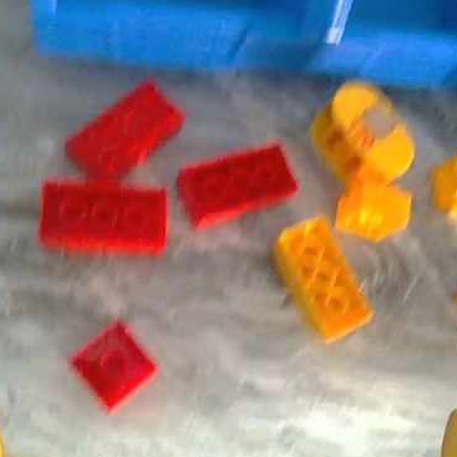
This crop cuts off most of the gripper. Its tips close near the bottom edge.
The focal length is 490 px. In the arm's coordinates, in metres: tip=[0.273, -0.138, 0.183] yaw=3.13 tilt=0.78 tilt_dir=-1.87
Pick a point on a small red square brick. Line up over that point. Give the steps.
Small red square brick: pixel (113, 364)
Where the gripper would land: (130, 417)
Offset right in the image ≈ -0.011 m
Offset up in the image ≈ 0.025 m
Image right, in the arm's axes = (cos(yaw), sin(yaw)) = (cos(3.13), sin(3.13)) = (-1.000, 0.012)
Image up, in the arm's axes = (-sin(yaw), cos(yaw)) = (-0.012, -1.000)
Move = offset right × image right + offset up × image up = -0.011 × (-1.000, 0.012) + 0.025 × (-0.012, -1.000) = (0.011, -0.025) m
Goal = tip + move = (0.273, -0.138) + (0.011, -0.025) = (0.284, -0.163) m
Distance to move = √(0.011² + (-0.025)²) = 0.027 m
Lined up before moving (within 0.02 m)? 0.027 ≥ 0.02, so no
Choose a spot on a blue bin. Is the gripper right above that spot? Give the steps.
Blue bin: pixel (182, 32)
Where the gripper would land: (130, 417)
Offset right in the image ≈ 0.012 m
Offset up in the image ≈ 0.195 m
Image right, in the arm's axes = (cos(yaw), sin(yaw)) = (cos(3.13), sin(3.13)) = (-1.000, 0.012)
Image up, in the arm's axes = (-sin(yaw), cos(yaw)) = (-0.012, -1.000)
Move = offset right × image right + offset up × image up = 0.012 × (-1.000, 0.012) + 0.195 × (-0.012, -1.000) = (-0.014, -0.195) m
Goal = tip + move = (0.273, -0.138) + (-0.014, -0.195) = (0.259, -0.333) m
Distance to move = √((-0.014)² + (-0.195)²) = 0.196 m
Lined up (within 0.02 m)? 0.196 ≥ 0.02, so no
